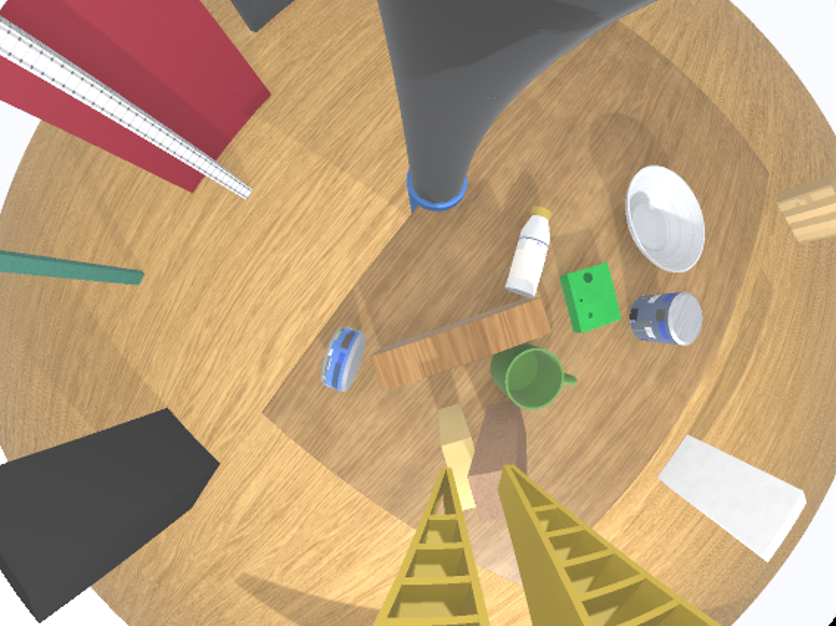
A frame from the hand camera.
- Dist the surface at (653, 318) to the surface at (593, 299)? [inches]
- 3.9 inches
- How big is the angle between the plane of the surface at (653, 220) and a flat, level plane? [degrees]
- 0°
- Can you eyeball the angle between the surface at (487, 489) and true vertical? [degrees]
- 75°
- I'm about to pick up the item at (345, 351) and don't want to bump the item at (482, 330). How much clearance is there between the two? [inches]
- 0.8 inches
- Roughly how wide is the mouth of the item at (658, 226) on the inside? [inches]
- 6.6 inches
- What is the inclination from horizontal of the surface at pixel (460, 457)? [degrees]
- 0°
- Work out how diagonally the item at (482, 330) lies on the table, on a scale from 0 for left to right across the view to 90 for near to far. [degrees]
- 19°
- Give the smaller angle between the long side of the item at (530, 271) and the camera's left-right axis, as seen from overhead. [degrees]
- 71°
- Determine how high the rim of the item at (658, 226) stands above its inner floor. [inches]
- 2.3 inches
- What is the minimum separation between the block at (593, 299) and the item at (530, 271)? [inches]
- 1.4 inches
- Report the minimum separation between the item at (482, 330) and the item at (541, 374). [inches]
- 0.3 inches
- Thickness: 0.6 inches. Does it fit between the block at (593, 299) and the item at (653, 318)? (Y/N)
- Y
